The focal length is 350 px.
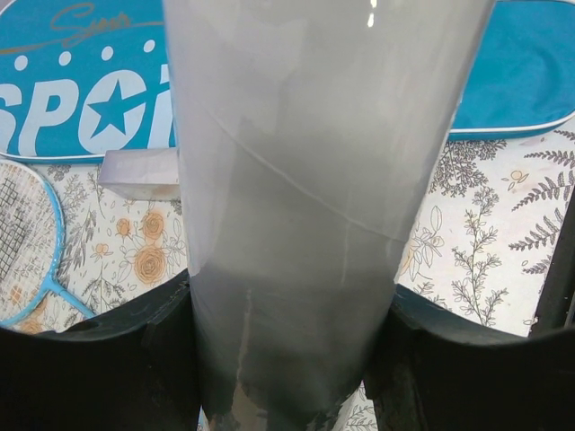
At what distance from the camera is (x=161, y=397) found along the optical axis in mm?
80

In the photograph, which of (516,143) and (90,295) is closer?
(516,143)

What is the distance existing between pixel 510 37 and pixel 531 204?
0.128 metres

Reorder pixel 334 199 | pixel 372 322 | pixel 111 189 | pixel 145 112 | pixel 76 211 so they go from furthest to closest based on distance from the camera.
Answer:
pixel 76 211, pixel 145 112, pixel 111 189, pixel 372 322, pixel 334 199

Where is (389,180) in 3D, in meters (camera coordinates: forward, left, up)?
(0.061, -0.018, 0.007)

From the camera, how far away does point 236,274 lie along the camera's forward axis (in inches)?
2.78

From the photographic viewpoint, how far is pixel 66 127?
41.1 centimetres

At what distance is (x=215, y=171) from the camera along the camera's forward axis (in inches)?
2.45

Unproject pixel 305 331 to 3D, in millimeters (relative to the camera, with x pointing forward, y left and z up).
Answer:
(75, -3, -24)

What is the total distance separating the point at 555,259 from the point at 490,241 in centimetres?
4.4

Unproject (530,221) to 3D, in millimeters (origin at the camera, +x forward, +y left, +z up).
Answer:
(263, -183, -2)

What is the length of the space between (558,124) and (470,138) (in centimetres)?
5.8

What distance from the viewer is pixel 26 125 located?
42.8 cm

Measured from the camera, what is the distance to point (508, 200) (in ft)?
0.883

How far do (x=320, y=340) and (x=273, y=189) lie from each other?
3.8 cm

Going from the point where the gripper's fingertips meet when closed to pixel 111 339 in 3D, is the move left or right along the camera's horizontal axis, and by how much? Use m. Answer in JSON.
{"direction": "left", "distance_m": 0.028}

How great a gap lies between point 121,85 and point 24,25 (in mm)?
200

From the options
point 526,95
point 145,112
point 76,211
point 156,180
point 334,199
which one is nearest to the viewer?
point 334,199

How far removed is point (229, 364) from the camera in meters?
0.087

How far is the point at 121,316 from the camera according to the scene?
0.268 ft

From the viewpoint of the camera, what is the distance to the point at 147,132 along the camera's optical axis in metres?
0.372

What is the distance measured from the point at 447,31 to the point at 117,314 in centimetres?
8.9

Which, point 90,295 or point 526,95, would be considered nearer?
point 526,95

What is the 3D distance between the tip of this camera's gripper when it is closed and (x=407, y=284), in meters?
0.169

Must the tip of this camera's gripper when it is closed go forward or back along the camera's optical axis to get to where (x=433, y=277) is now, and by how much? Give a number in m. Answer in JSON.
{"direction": "forward", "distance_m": 0.129}

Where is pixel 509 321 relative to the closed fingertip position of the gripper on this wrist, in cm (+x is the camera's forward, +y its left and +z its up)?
(10.8, -16.6, -5.7)

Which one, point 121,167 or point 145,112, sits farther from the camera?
point 145,112
